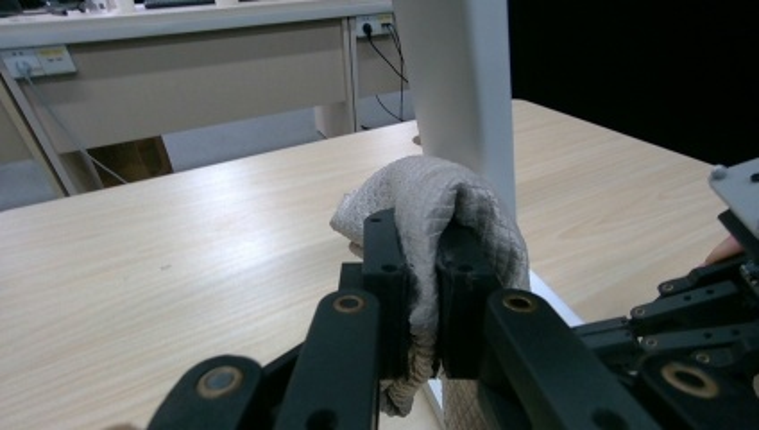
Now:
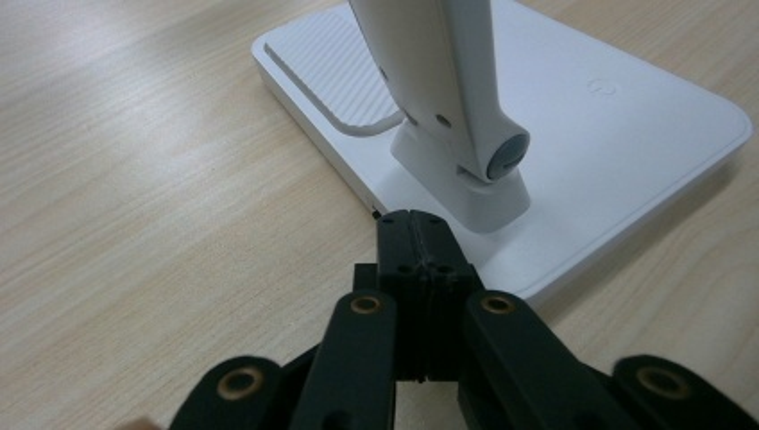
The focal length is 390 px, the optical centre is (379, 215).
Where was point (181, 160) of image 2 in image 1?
hidden
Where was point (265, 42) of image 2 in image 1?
hidden
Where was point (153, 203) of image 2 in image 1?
hidden
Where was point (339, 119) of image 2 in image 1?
hidden
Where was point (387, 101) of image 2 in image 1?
hidden
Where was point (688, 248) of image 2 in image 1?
out of view
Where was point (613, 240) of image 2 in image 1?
out of view
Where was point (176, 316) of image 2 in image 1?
out of view
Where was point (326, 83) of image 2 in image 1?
hidden
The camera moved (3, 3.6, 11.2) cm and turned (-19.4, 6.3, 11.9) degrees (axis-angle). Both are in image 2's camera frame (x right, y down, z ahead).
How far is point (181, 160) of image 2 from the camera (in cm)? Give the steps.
In image 1: hidden, so can't triangulate
Depth by eye ≈ 16.8 cm
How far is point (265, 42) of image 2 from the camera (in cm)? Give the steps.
In image 1: hidden, so can't triangulate
Depth by eye ≈ 17.8 cm
